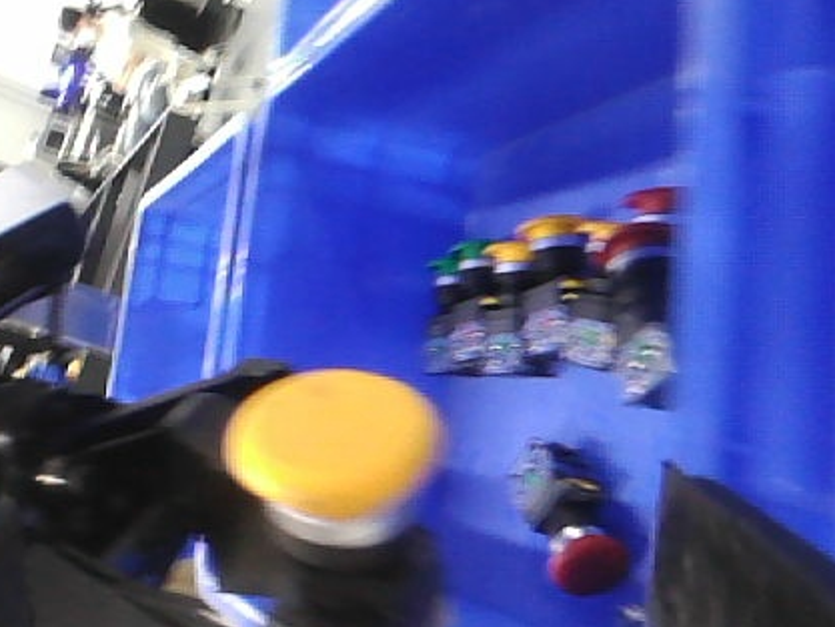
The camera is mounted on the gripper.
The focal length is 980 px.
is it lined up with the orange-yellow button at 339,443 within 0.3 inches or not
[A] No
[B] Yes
A
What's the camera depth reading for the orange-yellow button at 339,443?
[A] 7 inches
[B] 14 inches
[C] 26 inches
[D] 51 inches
A
